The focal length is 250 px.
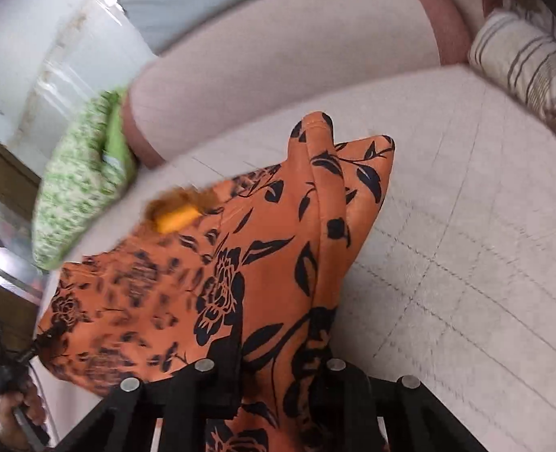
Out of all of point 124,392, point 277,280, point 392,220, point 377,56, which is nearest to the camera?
point 124,392

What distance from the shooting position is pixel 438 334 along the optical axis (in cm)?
12.1

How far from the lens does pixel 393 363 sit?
12.4 cm

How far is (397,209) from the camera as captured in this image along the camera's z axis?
183 mm

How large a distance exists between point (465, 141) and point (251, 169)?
249 mm

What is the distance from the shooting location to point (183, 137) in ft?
1.635

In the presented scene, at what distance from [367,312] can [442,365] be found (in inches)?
2.54

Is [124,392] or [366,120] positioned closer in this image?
[124,392]

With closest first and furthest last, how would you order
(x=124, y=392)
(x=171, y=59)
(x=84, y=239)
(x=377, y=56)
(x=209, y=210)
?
(x=124, y=392) < (x=209, y=210) < (x=377, y=56) < (x=171, y=59) < (x=84, y=239)

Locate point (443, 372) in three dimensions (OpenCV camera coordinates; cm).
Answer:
(10.2, 8.4, 10.5)

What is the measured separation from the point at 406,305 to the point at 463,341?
0.161 ft

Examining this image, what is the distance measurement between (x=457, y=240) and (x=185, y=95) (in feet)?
1.673

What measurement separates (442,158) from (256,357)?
22.5cm

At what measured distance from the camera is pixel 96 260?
310 millimetres

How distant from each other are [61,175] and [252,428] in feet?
2.250

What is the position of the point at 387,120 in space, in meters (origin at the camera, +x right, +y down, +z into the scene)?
(0.129, -0.126, 0.252)

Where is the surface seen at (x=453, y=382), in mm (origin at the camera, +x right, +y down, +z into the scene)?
(107, 89, 97)

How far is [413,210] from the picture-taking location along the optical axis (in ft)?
0.579

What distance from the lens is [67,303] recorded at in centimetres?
24.9

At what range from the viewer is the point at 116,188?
487 millimetres

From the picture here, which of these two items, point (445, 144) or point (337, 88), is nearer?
point (445, 144)

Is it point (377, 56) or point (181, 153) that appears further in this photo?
point (181, 153)

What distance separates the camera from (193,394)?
0.056 metres
